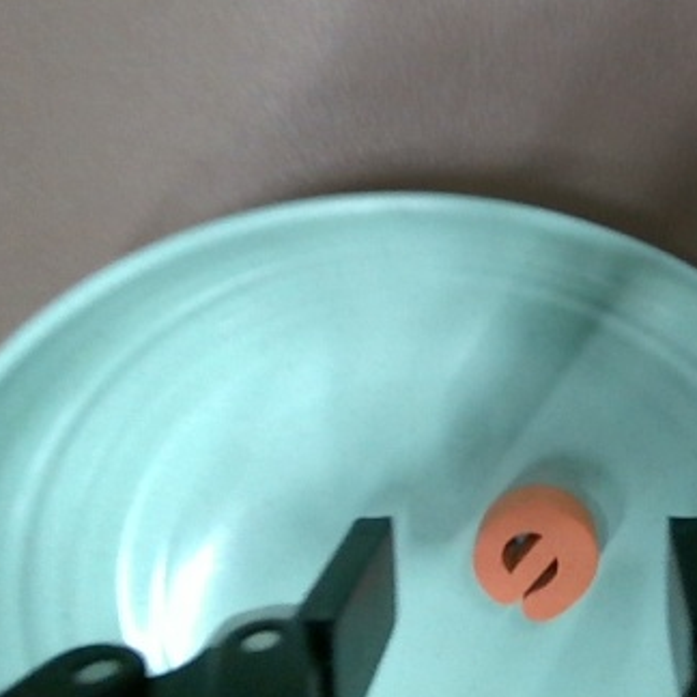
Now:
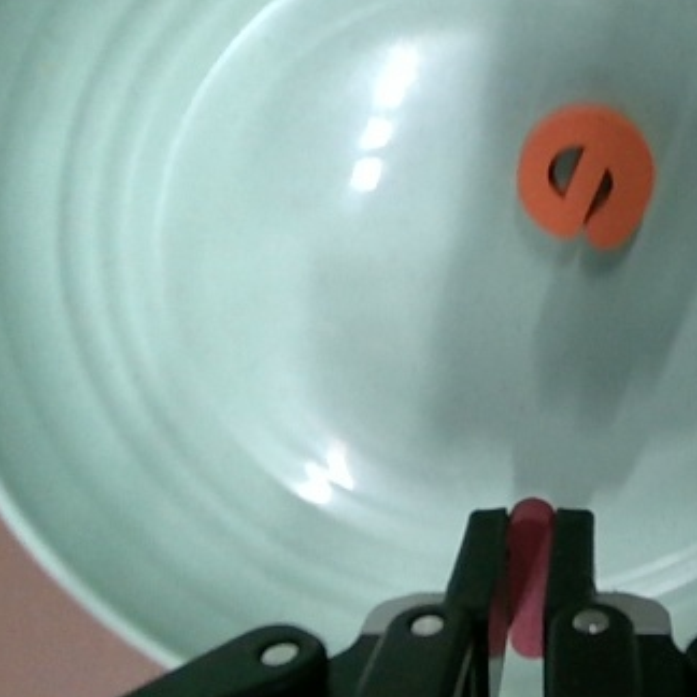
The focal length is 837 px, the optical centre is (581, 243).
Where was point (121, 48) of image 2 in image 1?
[159, 354]
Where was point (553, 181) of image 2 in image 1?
[506, 558]
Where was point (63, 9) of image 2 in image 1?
[121, 324]
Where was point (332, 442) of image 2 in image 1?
out of view
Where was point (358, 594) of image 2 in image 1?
out of view
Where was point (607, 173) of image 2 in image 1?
[555, 559]
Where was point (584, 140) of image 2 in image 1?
[538, 528]
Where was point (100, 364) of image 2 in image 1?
[39, 606]
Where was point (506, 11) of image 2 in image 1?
[506, 404]
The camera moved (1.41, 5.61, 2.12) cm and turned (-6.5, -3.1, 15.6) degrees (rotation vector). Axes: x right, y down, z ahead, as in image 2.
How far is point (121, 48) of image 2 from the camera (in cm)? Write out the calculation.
Match in image 1: (159, 354)
Lens distortion: small
Corrected for the turn = (159, 354) rotated by (6.5, 3.1, -15.6) degrees = (250, 357)
Parallax in y = 357 - 48 = 309 px
Pixels from centre = 357 - 243 = 114 px
Depth = (focal length × move down - pixels from centre × move ahead) / parallax = (837 × 5.61 - 114 × 2.12) / 309 = (4695.57 - 241.68) / 309 = 4453.89 / 309 = 14.4 cm
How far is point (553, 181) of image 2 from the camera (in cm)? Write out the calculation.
Match in image 1: (506, 558)
Lens distortion: small
Corrected for the turn = (506, 558) rotated by (6.5, 3.1, -15.6) degrees = (624, 457)
Parallax in y = 457 - 181 = 276 px
Pixels from centre = 457 - 243 = 214 px
Depth = (focal length × move down - pixels from centre × move ahead) / parallax = (837 × 5.61 - 214 × 2.12) / 276 = (4695.57 - 453.68) / 276 = 4241.89 / 276 = 15.4 cm
